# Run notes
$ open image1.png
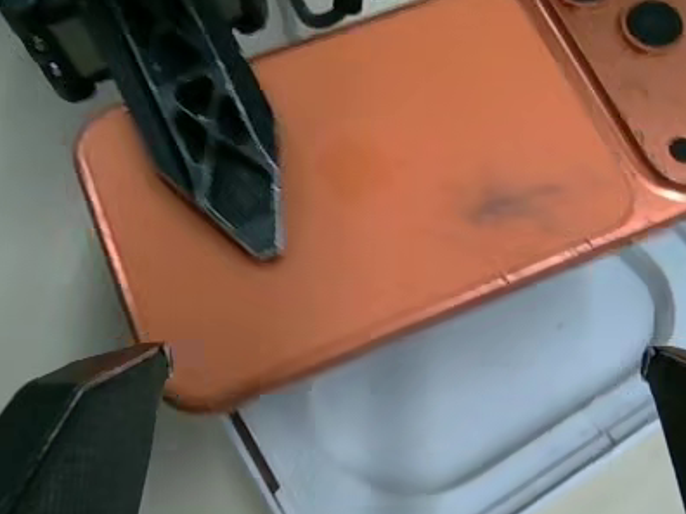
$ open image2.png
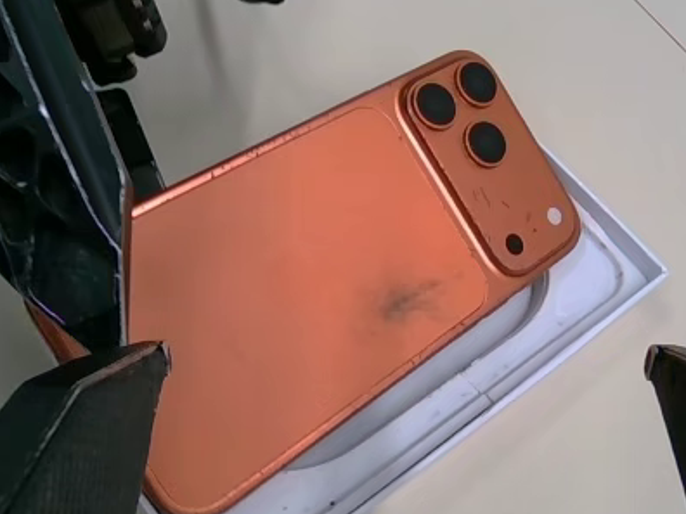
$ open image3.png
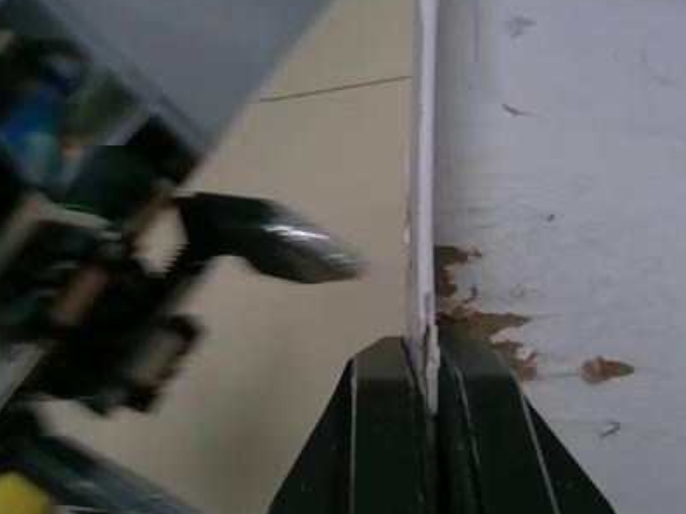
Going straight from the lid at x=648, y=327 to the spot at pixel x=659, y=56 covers 0.07 metres.
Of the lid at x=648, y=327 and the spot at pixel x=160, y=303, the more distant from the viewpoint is the spot at pixel x=160, y=303.
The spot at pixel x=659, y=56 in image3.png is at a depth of 0.15 metres.
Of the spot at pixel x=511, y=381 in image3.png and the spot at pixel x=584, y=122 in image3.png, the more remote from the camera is the spot at pixel x=584, y=122 in image3.png.
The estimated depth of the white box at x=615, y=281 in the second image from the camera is 0.25 metres.
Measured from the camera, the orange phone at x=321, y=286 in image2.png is 0.19 metres away.
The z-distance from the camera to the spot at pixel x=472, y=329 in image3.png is 0.12 metres.
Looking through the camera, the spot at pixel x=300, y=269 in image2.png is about 0.19 metres away.
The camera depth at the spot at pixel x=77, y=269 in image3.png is 0.20 metres.
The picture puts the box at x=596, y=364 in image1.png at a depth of 0.22 metres.
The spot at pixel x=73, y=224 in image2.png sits 0.10 metres from the camera.
